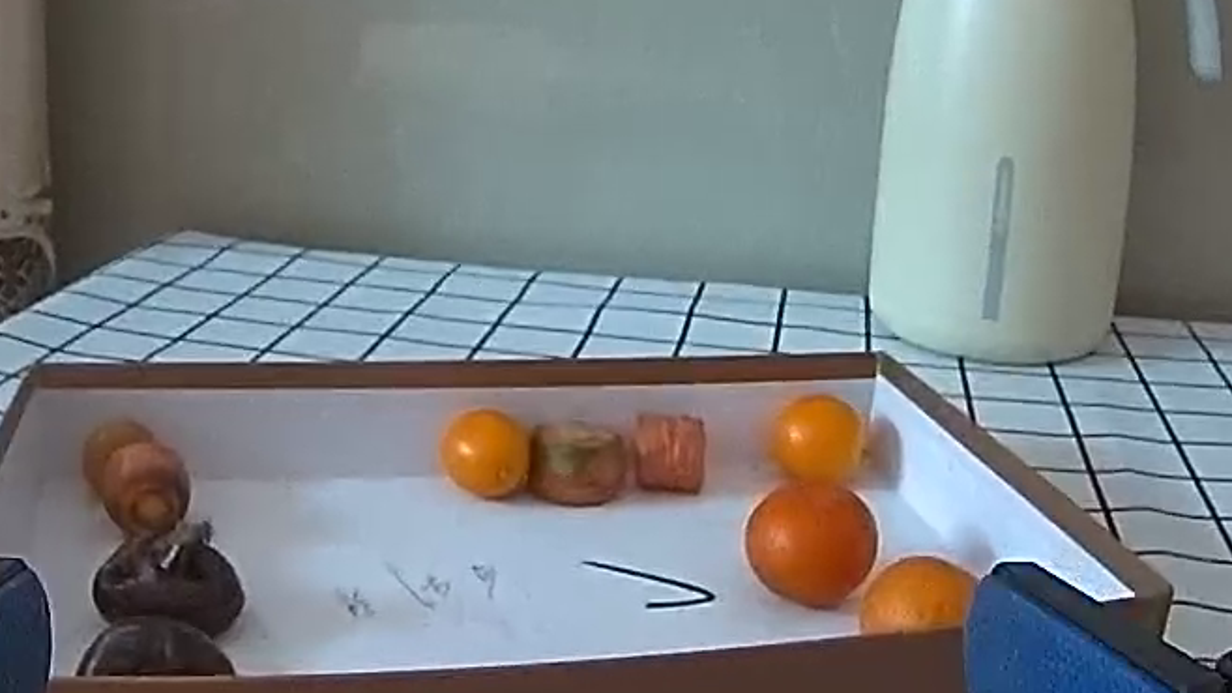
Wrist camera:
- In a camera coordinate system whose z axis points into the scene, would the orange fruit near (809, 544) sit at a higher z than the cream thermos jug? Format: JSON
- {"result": "no"}
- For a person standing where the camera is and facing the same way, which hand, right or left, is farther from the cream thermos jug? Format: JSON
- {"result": "left"}
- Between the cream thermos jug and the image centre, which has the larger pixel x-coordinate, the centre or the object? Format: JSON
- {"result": "the object"}
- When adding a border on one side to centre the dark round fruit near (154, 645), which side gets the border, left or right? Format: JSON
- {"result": "left"}
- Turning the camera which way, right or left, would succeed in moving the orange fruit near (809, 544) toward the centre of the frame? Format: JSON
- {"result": "right"}
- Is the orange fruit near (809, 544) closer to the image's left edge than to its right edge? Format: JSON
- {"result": "no"}
